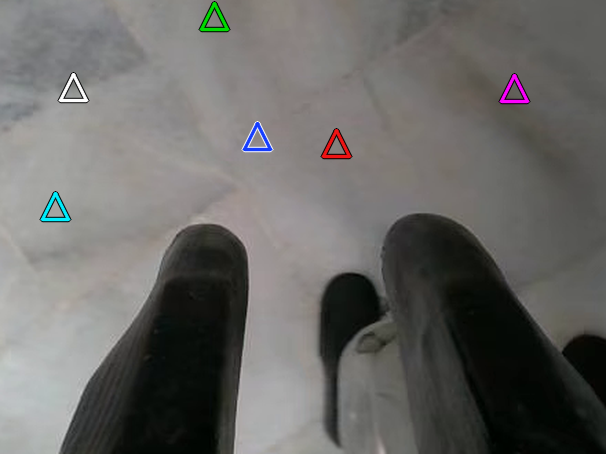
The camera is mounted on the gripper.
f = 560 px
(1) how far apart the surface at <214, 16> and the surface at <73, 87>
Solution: 0.178 meters.
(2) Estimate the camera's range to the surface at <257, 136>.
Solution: 0.626 meters.
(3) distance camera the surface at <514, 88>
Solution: 0.650 meters.
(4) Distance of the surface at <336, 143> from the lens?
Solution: 0.632 meters.
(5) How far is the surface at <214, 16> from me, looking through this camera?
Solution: 0.627 meters.
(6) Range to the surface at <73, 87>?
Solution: 0.614 meters.
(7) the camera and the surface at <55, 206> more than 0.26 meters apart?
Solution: Yes.
